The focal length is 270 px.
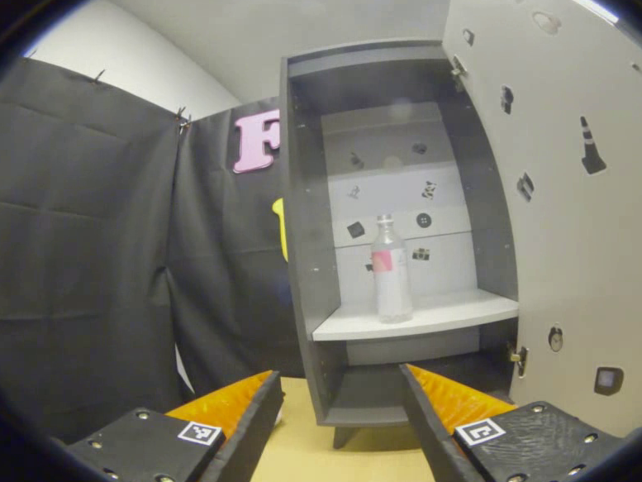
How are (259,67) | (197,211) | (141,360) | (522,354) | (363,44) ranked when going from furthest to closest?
(259,67) > (197,211) > (141,360) > (363,44) > (522,354)

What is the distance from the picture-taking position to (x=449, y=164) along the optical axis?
2.299ft

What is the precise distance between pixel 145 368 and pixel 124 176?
0.962 metres

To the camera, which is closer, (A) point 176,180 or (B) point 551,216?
(B) point 551,216

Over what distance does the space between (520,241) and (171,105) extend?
2600mm

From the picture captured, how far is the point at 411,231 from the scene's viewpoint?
706mm

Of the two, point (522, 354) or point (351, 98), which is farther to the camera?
point (351, 98)

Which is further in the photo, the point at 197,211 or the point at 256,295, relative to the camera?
the point at 197,211

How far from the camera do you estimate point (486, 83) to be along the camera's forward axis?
0.303 metres

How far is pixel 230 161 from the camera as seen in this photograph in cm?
119.2

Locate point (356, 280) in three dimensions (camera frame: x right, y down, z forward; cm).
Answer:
(9.9, 12.7, 72.9)

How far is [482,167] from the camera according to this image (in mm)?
476

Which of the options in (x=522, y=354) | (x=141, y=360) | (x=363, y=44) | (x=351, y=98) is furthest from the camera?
(x=141, y=360)

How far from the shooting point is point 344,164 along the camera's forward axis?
78.9cm

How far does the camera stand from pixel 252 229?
1.068 meters

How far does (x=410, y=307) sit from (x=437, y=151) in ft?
1.846

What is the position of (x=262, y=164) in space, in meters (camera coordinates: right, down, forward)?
(-0.273, -0.399, 1.148)

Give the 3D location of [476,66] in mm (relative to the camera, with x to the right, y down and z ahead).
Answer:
(266, -351, 306)

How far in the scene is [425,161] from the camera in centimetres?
72.2

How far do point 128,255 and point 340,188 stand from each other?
0.934 metres

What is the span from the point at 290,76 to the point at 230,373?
1265 mm

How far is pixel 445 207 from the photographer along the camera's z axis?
688 mm

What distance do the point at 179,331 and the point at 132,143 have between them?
1065mm
